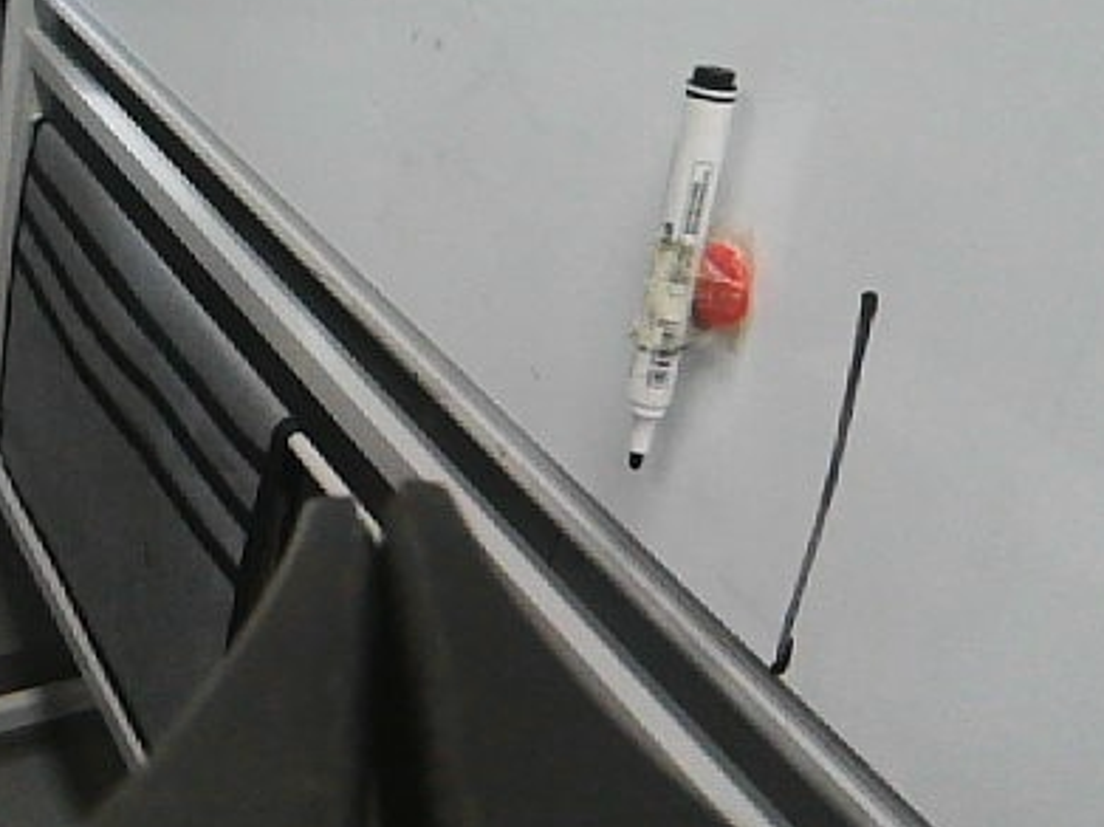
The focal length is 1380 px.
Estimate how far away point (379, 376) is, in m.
0.638
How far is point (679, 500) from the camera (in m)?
0.467
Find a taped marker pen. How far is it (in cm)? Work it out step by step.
Position in the image: (664, 320)
Endpoints: (632, 467), (715, 69)
Apparent span = √((715 - 632)² + (467 - 69)²) = 407 px
Physical span ≈ 13.9 cm
Distance = focal length · physical span / apparent span = 1380 · 13.9 / 407 = 47.1 cm
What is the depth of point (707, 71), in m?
0.437
